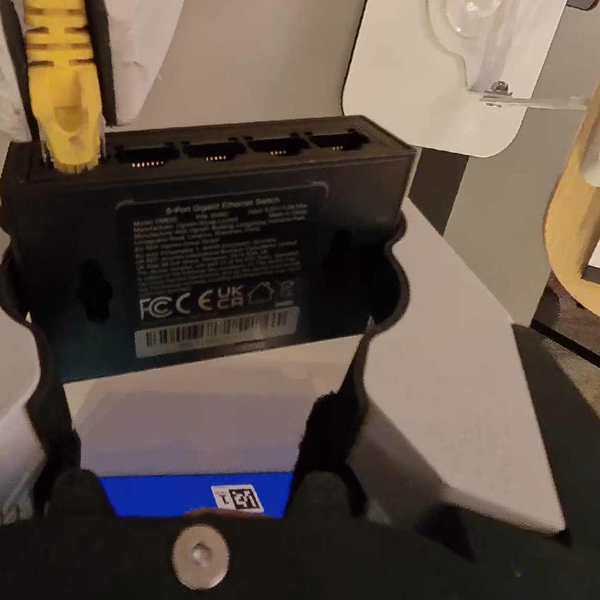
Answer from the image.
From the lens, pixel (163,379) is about 38.8 centimetres away.
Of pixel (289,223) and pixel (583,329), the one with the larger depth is pixel (583,329).
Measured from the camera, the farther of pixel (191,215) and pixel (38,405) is pixel (191,215).
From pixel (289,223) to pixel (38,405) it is 6.0 centimetres.
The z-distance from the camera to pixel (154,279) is 9.6 centimetres.
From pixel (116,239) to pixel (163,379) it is 32.1 centimetres.
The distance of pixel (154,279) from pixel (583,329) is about 205.0 centimetres.
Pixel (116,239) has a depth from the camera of 8.7 centimetres.
